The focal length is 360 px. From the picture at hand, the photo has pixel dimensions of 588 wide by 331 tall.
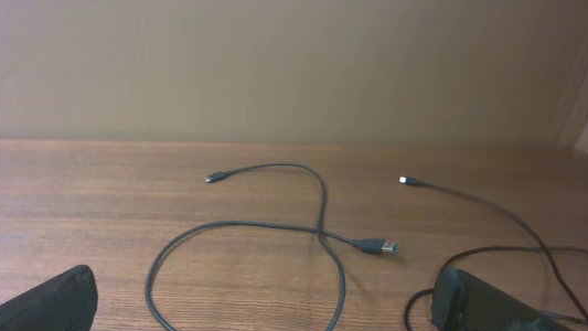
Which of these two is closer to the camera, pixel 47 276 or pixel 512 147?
pixel 47 276

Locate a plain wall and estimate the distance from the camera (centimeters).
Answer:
[252,45], 57.6 centimeters

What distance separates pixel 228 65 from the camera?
0.588 m

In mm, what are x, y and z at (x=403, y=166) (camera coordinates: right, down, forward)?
(173, 1, 584)

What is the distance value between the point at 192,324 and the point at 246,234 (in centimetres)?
12.8

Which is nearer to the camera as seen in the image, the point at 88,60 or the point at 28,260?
the point at 28,260

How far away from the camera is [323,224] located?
43.5cm

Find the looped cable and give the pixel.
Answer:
(148,286)

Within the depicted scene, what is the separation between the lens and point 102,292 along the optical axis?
0.323 m

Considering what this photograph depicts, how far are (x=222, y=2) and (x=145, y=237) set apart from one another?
0.371m

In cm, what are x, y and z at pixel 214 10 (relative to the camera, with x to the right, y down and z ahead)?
(-12.5, -24.4, 54.7)

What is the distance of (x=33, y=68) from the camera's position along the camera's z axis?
0.569 m

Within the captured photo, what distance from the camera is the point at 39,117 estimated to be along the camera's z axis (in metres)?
0.607

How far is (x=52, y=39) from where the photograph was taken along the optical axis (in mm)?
550

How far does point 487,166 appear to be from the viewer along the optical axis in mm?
597

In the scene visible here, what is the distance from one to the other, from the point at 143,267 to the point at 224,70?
35.6 cm

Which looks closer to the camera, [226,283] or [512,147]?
[226,283]

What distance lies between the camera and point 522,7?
57.1 centimetres

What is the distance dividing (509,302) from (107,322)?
31.6 centimetres
